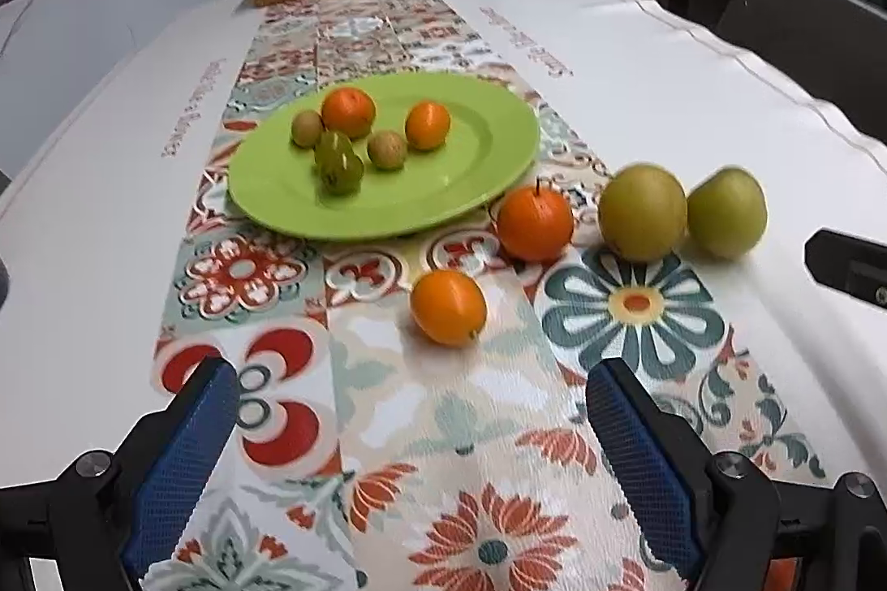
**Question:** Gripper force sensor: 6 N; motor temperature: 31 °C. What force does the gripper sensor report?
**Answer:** It reports 6 N.

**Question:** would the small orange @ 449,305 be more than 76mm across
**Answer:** No

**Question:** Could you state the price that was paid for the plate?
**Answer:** The photo cannot show that.

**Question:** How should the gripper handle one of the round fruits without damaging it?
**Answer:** It should close slowly around the middle of the fruit and apply only light, even pressure.

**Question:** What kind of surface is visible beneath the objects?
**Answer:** The objects are on a table with a white covering and a colourful, tile-patterned strip running along it.

